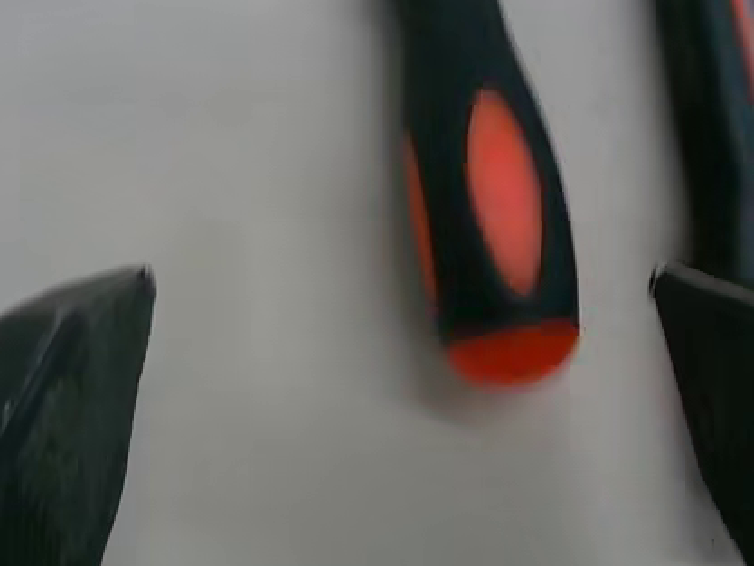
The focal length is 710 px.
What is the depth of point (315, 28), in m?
0.15
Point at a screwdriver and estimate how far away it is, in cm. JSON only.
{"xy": [485, 190], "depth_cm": 12.4}
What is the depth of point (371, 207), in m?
0.14
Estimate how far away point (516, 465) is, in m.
0.12
